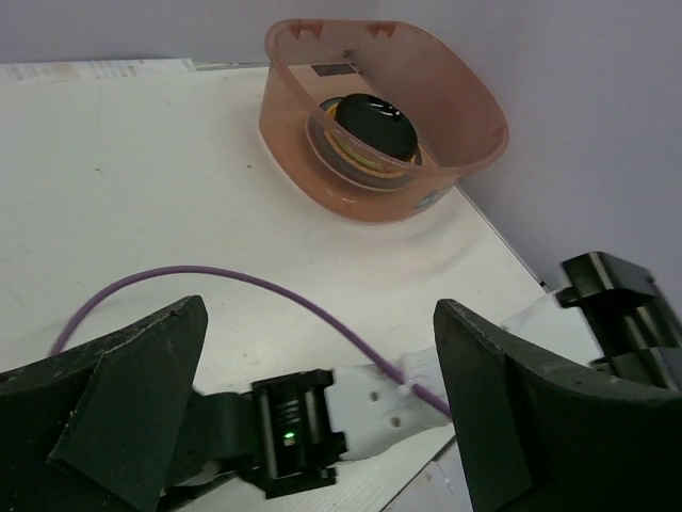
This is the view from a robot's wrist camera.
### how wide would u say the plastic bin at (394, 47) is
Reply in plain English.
Maybe 41.7 cm.

